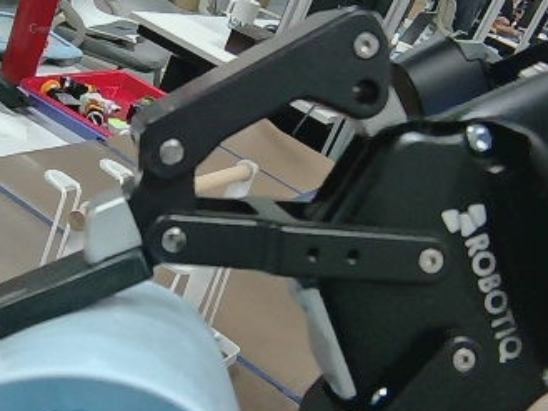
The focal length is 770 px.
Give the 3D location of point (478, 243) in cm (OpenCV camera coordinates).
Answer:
(4.7, 0.9, 18.4)

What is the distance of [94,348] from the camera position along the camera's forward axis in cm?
14.7

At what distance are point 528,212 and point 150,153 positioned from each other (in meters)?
0.085

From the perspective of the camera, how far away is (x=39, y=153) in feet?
3.099

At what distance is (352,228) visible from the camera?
176mm

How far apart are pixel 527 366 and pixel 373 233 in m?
0.053

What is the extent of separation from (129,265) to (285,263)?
34mm

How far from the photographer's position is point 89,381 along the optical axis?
0.541 feet

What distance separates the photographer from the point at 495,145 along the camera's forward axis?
0.595 ft

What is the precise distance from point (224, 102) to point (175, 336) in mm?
54

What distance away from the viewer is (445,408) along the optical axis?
0.187 meters

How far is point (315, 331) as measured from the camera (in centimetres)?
18.5

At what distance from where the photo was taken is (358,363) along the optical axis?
0.609 ft

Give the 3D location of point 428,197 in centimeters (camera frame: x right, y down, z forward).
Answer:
(3.5, -0.2, 18.0)

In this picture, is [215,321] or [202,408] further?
[215,321]

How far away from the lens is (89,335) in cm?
15.4

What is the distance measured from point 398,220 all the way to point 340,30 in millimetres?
45

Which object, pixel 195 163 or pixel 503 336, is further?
pixel 503 336

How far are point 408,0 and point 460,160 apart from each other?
1.798 m

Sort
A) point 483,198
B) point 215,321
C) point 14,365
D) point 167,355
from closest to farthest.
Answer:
point 14,365 < point 167,355 < point 483,198 < point 215,321

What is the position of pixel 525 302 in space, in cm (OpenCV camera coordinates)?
(5.8, 2.2, 18.9)

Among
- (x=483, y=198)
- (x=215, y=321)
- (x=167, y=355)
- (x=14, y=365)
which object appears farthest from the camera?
(x=215, y=321)

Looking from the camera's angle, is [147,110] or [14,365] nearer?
[14,365]
